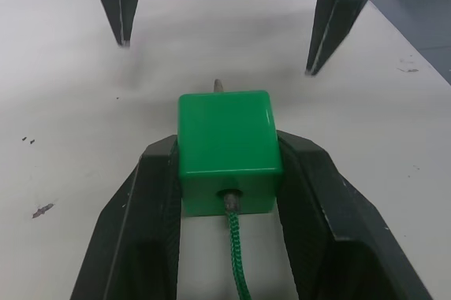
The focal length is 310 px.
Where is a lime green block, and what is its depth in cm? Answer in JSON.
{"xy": [227, 137], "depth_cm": 8.6}
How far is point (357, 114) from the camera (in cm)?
12.3
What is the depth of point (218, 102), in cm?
9.3
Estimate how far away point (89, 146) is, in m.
0.124
